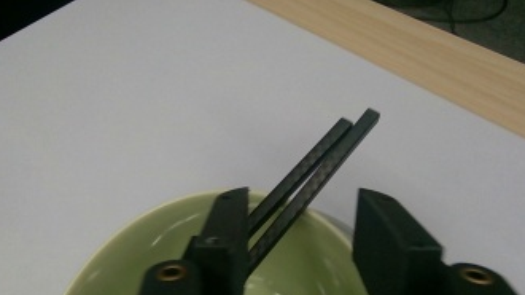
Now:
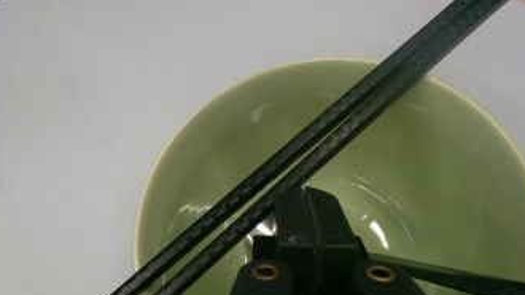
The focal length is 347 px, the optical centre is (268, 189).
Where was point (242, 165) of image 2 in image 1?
hidden
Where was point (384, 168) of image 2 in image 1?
[287, 275]
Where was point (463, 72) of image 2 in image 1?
[367, 155]
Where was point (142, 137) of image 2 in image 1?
[66, 238]
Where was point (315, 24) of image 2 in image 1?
[234, 110]
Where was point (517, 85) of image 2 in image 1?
[412, 166]
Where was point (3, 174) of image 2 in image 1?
out of view
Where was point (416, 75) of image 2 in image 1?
[294, 211]
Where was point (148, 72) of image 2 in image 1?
[73, 165]
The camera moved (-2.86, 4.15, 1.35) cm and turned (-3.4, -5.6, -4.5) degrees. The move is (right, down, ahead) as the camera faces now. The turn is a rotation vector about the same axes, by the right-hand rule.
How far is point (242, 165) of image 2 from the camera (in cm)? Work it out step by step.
Match in image 1: hidden, so can't triangulate
Depth: about 15.1 cm
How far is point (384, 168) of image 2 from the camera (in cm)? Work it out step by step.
Match in image 1: (287, 275)
Lens distortion: small
With the camera's turn undone = (287, 275) rotated by (3.4, 5.6, 4.5) degrees = (315, 257)
Shift in y = 257 - 168 = 89 px
Pixels from centre = 257 - 189 = 68 px
Depth = (focal length * move down - pixels from centre * move ahead) / shift = (347 * 4.15 - 68 * 1.35) / 89 = (1440.05 - 91.8) / 89 = 1348.25 / 89 = 15.1 cm
